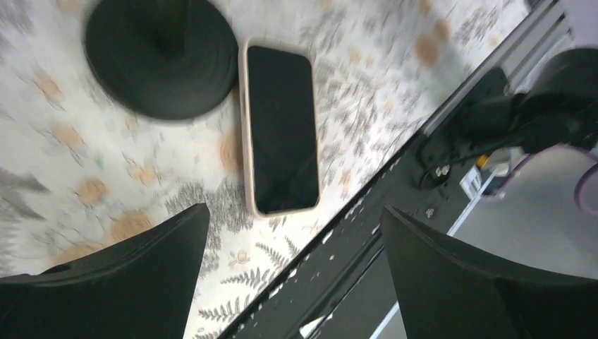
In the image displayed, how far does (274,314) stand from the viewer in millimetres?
277

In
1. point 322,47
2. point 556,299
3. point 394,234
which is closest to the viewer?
point 556,299

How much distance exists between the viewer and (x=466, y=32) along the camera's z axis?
1.297 ft

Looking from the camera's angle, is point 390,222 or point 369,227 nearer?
point 390,222

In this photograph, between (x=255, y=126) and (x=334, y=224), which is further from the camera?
(x=334, y=224)

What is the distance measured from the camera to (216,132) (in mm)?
259

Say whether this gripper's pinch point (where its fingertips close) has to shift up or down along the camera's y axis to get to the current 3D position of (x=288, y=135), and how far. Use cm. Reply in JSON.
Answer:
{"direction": "up", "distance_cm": 5.2}

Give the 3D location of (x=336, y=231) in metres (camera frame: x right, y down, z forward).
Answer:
(0.036, 0.059, 0.306)

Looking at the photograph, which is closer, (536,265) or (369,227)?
(369,227)

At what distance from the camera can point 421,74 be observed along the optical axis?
0.36 metres

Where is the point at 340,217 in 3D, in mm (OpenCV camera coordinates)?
(41, 46, 311)

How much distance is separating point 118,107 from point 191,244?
161 mm

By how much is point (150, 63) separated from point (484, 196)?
1.367 ft

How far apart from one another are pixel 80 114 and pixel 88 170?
41 millimetres

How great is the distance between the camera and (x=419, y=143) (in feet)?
1.17

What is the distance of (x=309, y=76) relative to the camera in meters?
0.28

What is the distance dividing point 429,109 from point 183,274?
34.1 cm

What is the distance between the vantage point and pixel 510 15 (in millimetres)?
437

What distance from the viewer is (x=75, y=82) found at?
0.22 meters

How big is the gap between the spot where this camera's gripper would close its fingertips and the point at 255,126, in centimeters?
12.0

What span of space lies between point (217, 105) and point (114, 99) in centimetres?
7.6

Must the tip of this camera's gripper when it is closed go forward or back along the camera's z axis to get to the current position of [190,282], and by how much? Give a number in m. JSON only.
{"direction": "back", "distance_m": 0.025}

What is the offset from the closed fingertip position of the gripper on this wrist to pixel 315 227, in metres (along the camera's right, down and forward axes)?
(0.017, 0.035, 0.149)

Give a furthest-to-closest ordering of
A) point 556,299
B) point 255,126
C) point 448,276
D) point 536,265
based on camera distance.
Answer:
point 536,265, point 255,126, point 448,276, point 556,299

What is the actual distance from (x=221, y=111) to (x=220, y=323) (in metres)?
0.18

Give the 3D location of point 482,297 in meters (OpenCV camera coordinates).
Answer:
(0.041, 0.028, 0.068)

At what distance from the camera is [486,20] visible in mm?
414
